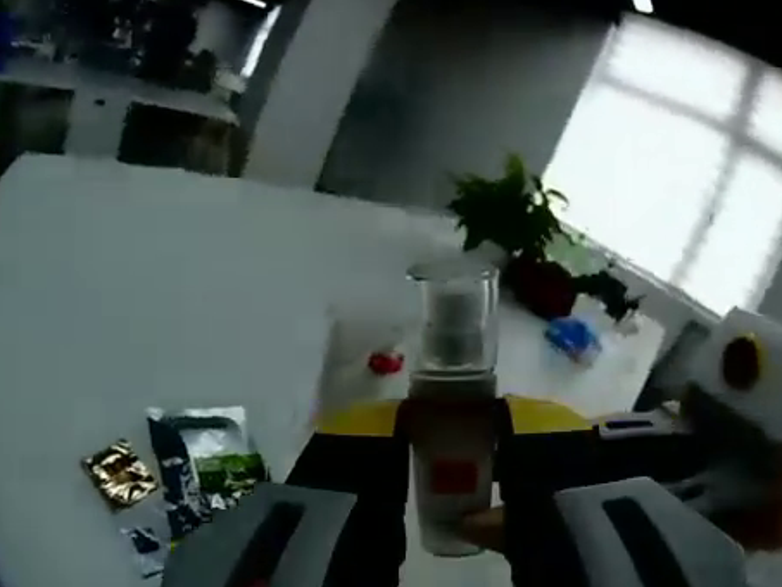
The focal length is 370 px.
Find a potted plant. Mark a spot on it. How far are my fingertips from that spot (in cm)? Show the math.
Where the fingertips would meet: pixel (434, 385), depth ≈ 12.4 cm
Potted plant: pixel (503, 211), depth ≈ 107.7 cm
Forward = object depth − fingertip depth = 107.7 − 12.4 = 95.3 cm
Right of the fingertips ≈ 18.6 cm
Down from the fingertips ≈ -14.8 cm
Distance = √(forward² + right² + down²) = √(95.3² + 18.6² + (-14.8)²) = 98.2 cm
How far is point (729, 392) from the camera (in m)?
0.121
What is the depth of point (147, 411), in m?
0.255
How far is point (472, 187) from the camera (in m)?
1.129
